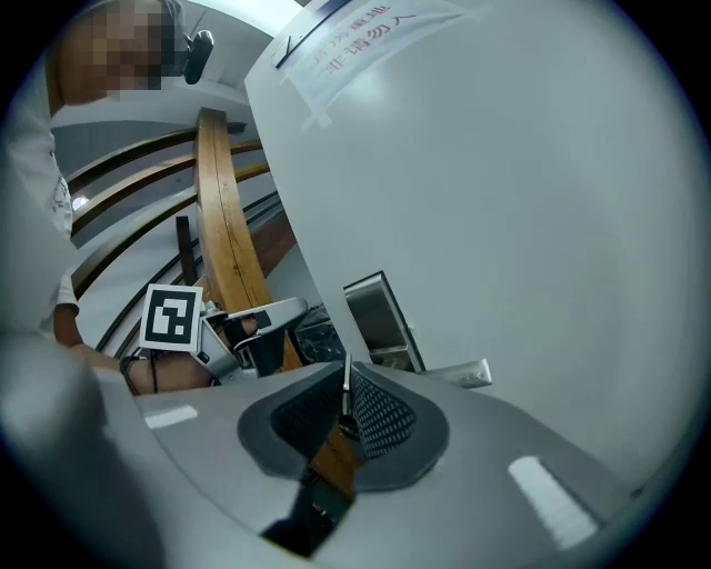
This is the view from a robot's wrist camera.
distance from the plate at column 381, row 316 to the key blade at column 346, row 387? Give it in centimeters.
~13.1 centimeters
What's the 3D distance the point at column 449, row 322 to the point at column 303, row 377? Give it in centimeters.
~17.0 centimeters
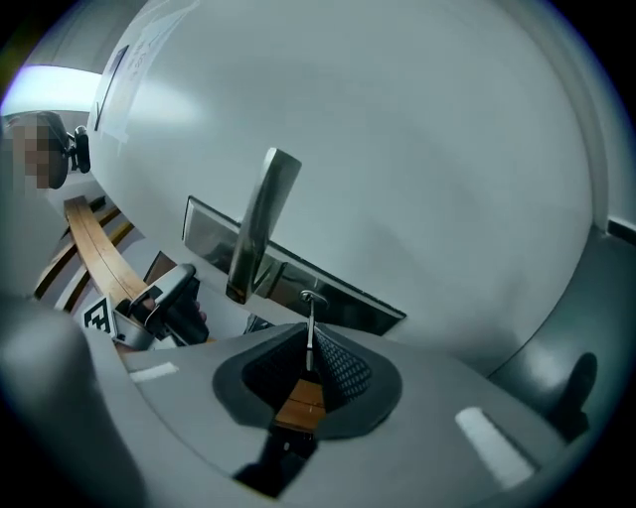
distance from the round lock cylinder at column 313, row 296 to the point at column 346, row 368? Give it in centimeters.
~11.4 centimeters
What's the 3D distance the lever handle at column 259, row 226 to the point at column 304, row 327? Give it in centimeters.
~7.7 centimeters
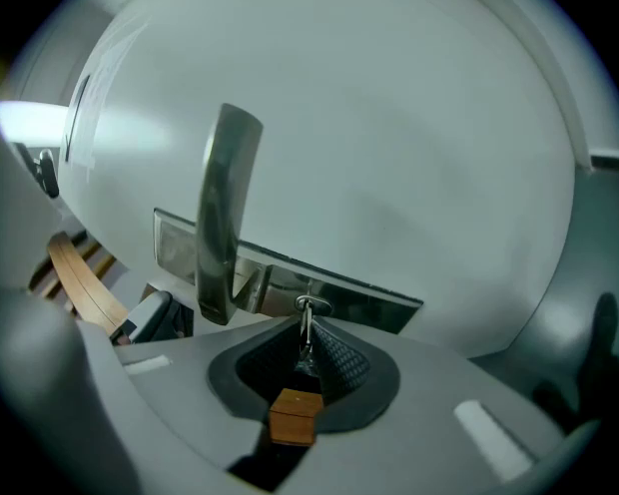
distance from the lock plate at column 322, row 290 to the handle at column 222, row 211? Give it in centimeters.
~10.9 centimeters
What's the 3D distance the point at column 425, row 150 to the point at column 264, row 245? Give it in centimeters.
~16.6 centimeters
